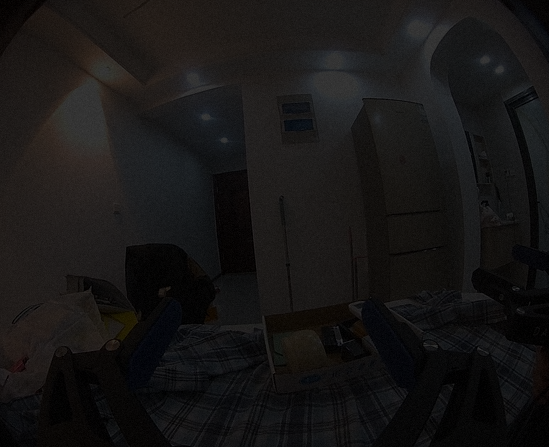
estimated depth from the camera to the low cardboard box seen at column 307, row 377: 0.22 metres
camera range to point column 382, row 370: 0.23 metres
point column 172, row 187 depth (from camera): 2.81 metres
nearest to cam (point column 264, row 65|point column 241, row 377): point column 241, row 377
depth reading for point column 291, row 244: 1.75 metres
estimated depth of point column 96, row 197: 1.39 metres
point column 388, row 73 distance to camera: 1.68 metres
